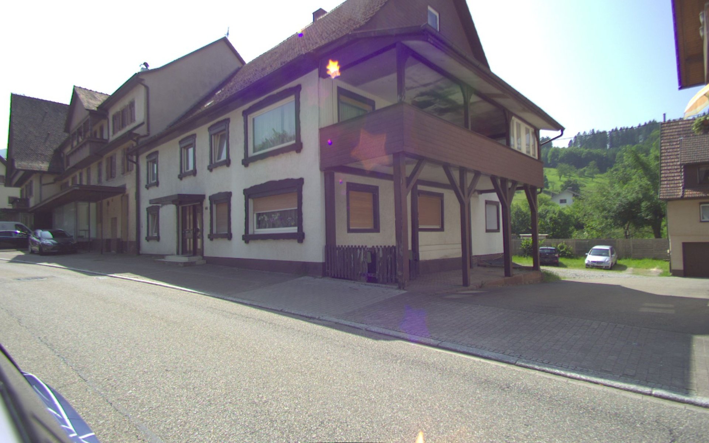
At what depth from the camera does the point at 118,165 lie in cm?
2265

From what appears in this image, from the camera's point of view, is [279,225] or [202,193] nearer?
[279,225]

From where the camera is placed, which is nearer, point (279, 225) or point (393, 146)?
point (393, 146)

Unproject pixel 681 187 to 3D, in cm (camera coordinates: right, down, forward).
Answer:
(2344, -222, 2595)

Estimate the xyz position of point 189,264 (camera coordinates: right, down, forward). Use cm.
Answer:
(-609, 166, 1411)

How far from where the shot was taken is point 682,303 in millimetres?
8537

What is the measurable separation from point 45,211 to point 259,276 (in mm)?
31331

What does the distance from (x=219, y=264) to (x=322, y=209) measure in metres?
5.85

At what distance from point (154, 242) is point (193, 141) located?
6118 mm

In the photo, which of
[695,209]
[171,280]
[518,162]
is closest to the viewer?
[171,280]

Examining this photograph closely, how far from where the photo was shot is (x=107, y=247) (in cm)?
2342

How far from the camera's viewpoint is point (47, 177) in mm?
34626

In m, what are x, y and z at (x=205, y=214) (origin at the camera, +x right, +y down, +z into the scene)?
(-5.75, -0.23, 14.75)

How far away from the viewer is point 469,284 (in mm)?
10441

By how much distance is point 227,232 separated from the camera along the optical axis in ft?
43.8

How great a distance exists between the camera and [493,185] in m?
15.3

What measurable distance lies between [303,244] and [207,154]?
22.5 ft

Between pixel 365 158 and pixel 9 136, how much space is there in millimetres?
47833

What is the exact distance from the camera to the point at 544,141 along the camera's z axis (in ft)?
49.8

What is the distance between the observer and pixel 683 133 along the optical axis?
28.1 m

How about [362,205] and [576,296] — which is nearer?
[576,296]

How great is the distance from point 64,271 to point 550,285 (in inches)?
738

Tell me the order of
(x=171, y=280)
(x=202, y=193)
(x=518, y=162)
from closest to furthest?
(x=171, y=280)
(x=518, y=162)
(x=202, y=193)
